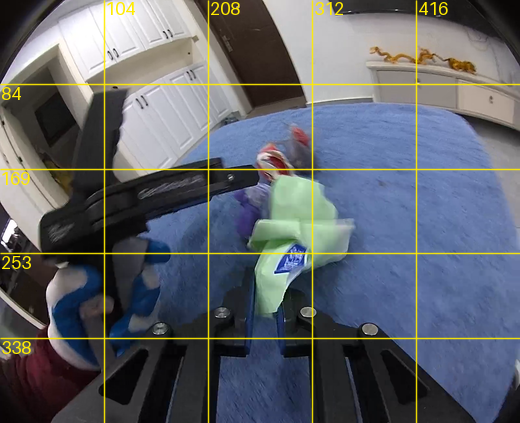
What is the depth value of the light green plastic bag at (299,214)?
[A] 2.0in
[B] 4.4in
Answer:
B
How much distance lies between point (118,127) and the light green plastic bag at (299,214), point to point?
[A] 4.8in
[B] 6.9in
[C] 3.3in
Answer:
A
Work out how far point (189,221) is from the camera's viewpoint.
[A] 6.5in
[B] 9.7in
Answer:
B
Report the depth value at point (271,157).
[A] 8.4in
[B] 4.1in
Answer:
A
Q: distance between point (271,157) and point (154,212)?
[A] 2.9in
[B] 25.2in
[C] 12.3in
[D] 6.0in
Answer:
D
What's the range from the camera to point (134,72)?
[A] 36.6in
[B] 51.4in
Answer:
B
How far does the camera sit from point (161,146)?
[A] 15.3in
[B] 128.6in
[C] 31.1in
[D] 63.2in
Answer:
D
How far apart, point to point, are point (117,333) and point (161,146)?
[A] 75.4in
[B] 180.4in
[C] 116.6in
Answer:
A
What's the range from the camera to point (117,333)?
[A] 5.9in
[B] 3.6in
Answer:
B
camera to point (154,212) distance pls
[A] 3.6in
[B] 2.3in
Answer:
A
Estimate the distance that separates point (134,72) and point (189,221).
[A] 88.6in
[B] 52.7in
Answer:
A
